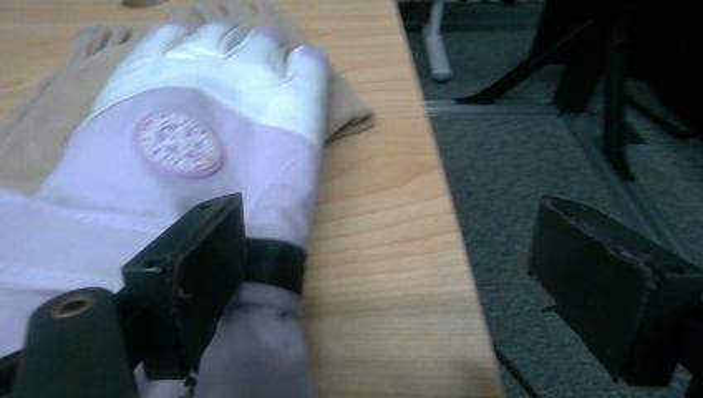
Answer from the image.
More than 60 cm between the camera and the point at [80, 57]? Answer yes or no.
No.

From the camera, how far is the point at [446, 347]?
11.8 cm.

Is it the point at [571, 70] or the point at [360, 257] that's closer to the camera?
The point at [360, 257].

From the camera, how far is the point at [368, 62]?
26.2 cm.

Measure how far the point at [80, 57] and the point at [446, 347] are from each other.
28.9 cm.

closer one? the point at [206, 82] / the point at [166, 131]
The point at [166, 131].

